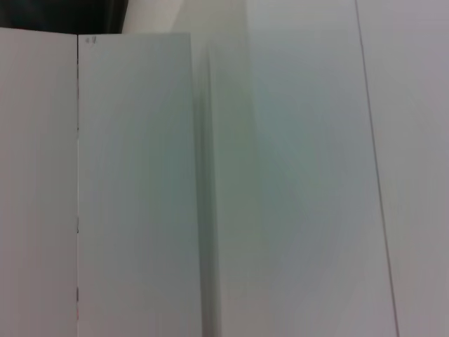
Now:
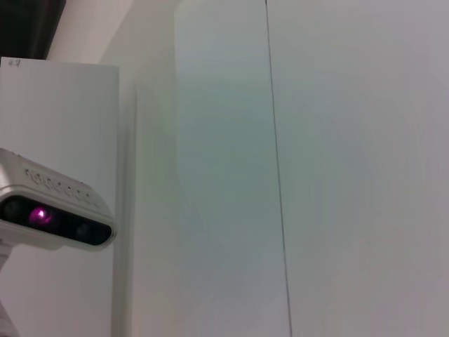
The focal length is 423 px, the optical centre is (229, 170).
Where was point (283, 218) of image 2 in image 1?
[380, 178]
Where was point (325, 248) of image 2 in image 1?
[435, 209]
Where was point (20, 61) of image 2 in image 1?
[96, 37]
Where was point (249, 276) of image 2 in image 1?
[342, 242]
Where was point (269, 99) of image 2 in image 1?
[355, 44]
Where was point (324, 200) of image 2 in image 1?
[432, 155]
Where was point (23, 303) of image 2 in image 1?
[119, 270]
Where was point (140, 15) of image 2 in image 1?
out of view
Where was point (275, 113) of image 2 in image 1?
[364, 59]
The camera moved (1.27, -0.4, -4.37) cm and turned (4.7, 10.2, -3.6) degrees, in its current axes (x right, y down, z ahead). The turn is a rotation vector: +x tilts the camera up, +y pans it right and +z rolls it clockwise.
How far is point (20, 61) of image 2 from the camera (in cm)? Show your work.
Same point in image 1: (96, 37)
Lens distortion: small
Without the rotation = (96, 37) rotated by (-4.7, -10.2, 3.6) degrees = (20, 55)
Shift in y = 55 - 61 = -6 px, too small to triangulate
Estimated depth ≈ 137.2 cm
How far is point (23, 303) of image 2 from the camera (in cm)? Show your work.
Same point in image 1: (119, 270)
Lens distortion: small
Without the rotation = (119, 270) rotated by (-4.7, -10.2, 3.6) degrees = (22, 305)
Shift in y = 305 - 303 = 2 px, too small to triangulate
Estimated depth ≈ 122.3 cm
